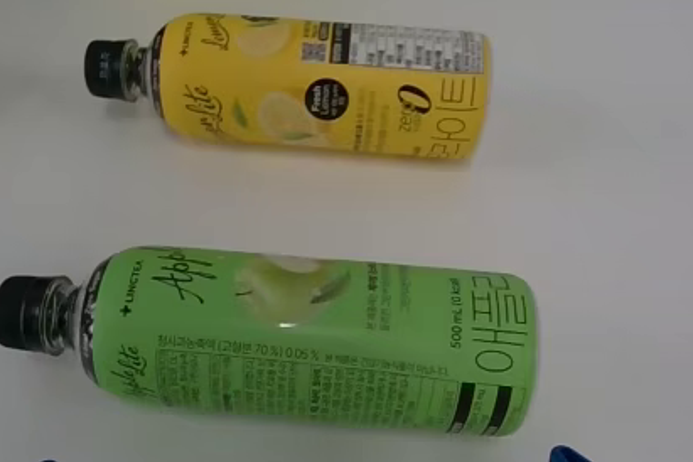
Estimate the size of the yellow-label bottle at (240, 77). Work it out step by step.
Physical size ≈ 20.4 cm
Opposite edges: (84, 65), (486, 97)
Size in the image = sqrt((486 - 84)^2 + (97 - 65)^2) = 403 px
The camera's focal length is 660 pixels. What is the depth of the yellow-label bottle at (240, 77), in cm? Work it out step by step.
Depth = focal length * physical size / size in the image = 660 * 20.4 / 403 = 33.4 cm
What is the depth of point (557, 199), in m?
0.347
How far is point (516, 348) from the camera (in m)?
0.228
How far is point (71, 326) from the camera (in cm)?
25.3
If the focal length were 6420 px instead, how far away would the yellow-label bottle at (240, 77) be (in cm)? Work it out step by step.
Depth = focal length * physical size / size in the image = 6420 * 20.4 / 403 = 325.0 cm
